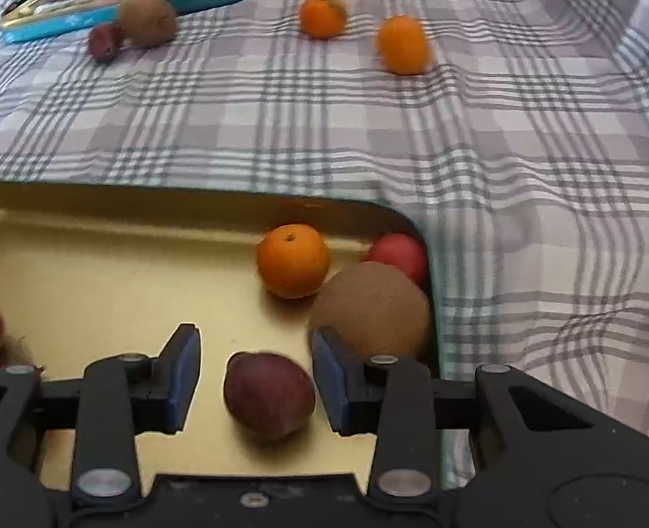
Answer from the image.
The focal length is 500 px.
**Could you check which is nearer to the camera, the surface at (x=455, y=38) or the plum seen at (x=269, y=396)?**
The plum seen at (x=269, y=396).

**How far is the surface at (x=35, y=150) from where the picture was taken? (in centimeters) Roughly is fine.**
About 33 centimeters.

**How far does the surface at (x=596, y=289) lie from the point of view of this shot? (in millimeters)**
About 267 millimeters.

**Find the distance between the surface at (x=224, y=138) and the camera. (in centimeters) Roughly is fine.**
About 33 centimeters.

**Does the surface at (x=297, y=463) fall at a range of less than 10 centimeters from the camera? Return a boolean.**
False

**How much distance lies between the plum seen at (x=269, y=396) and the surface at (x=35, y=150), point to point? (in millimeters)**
About 268 millimeters.

